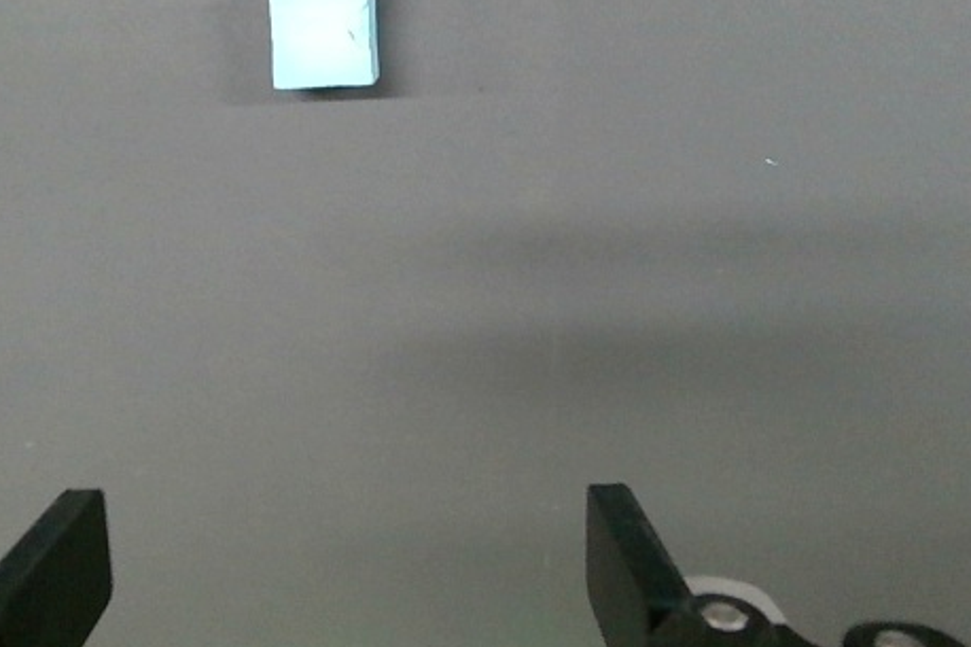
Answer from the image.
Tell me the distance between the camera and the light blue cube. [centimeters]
~46.0 centimetres
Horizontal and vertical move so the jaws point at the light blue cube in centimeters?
3.5 centimetres to the left, 15.4 centimetres up
